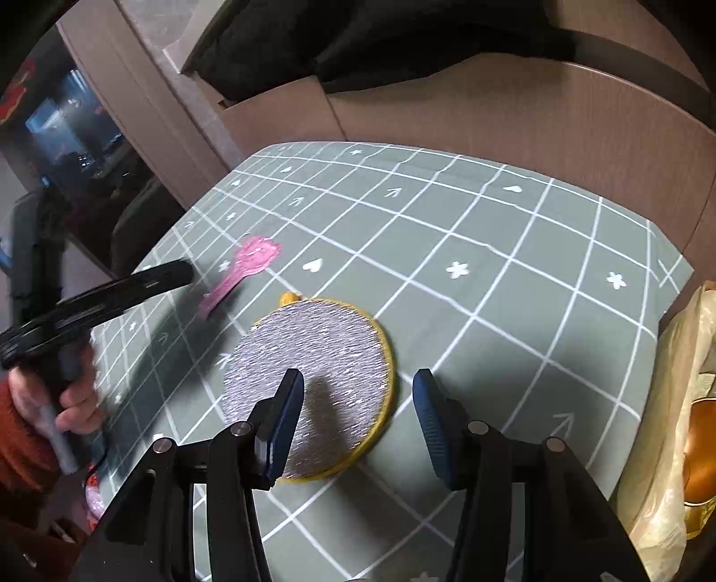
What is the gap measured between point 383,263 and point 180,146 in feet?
2.444

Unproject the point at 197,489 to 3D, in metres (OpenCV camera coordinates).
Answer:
(-0.107, 0.125, 0.131)

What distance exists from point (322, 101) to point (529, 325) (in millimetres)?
377

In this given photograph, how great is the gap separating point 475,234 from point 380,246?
0.225 feet

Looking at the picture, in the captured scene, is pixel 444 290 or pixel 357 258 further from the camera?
pixel 357 258

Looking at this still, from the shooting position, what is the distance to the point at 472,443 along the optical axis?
0.070 meters

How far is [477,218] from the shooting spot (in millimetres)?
178

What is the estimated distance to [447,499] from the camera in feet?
0.315

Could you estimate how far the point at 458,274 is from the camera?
0.523 ft

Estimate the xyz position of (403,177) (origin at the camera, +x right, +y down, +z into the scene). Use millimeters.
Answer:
(44, -117, 235)

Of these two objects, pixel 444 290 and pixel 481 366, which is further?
pixel 444 290

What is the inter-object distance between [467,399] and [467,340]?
0.102 ft

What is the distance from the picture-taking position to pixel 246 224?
0.927ft

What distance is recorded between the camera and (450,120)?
0.702 feet

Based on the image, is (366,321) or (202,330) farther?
(202,330)

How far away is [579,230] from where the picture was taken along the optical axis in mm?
141

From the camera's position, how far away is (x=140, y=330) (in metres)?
0.255
